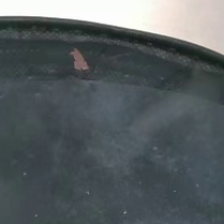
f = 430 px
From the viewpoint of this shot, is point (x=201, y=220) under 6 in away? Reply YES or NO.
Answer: YES.
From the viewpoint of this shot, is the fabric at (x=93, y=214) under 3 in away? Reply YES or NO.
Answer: NO.
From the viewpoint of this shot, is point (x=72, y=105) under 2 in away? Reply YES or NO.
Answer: NO.
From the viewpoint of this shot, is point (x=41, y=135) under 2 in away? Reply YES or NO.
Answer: NO.
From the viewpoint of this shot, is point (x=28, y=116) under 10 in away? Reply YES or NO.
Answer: YES.
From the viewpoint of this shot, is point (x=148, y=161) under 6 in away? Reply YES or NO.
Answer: YES.
